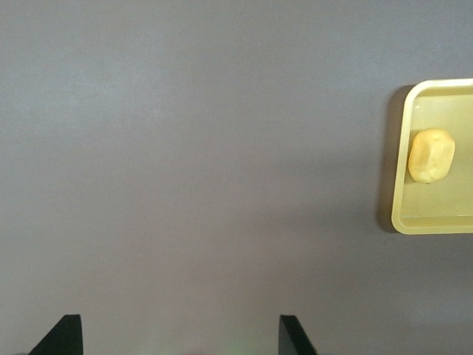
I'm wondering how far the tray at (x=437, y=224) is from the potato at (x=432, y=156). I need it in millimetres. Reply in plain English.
Somewhere around 134 mm.

